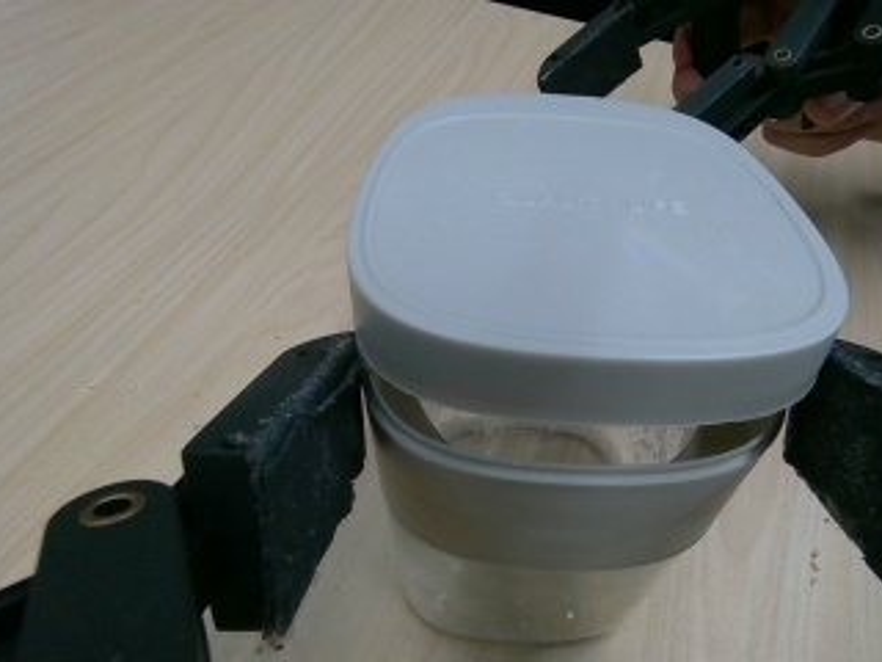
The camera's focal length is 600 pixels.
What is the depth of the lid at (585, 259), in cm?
7.8
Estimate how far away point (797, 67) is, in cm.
15.5
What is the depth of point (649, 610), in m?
0.173
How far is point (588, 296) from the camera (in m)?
0.071
